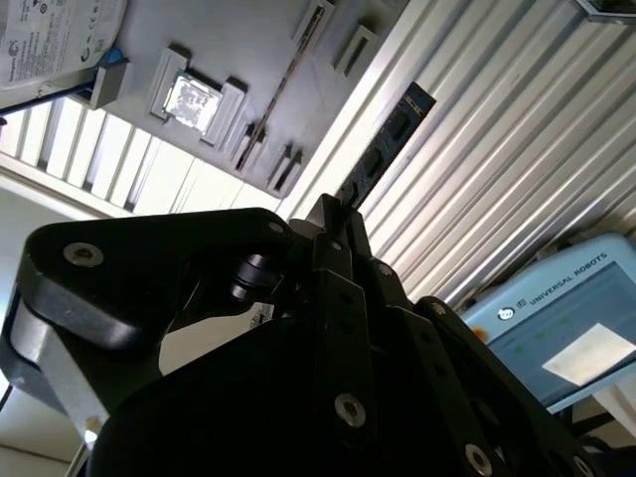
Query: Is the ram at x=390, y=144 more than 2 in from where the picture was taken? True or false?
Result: true
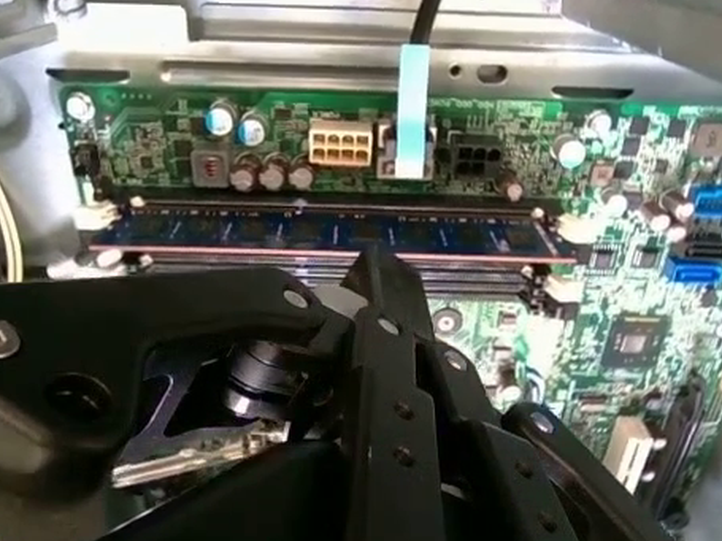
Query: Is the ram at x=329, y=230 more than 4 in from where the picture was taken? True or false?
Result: true
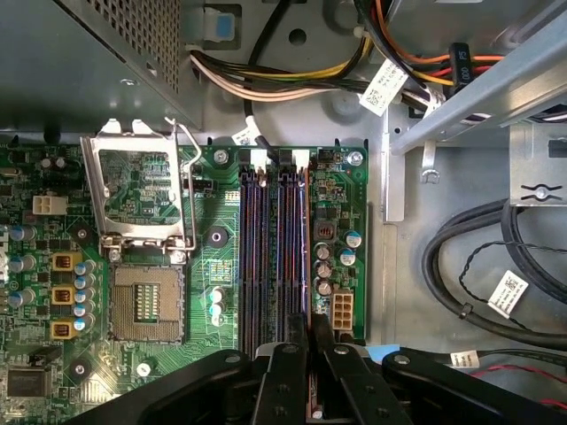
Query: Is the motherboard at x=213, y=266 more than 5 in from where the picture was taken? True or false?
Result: true
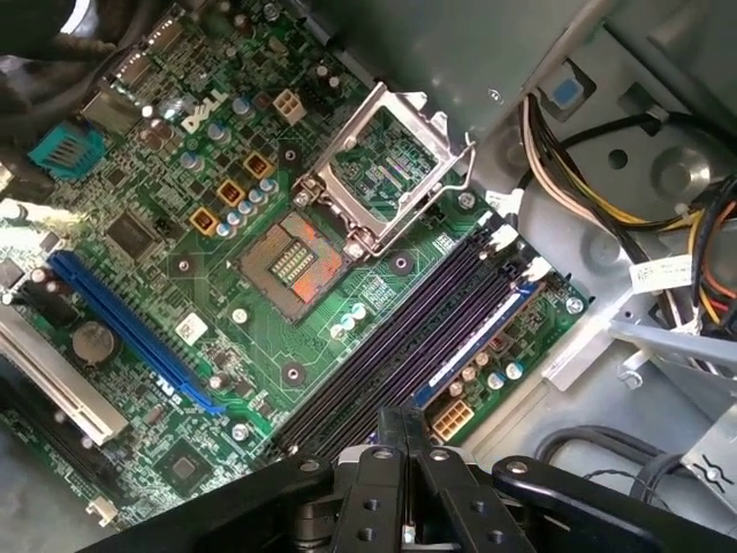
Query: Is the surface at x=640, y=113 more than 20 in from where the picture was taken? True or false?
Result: false
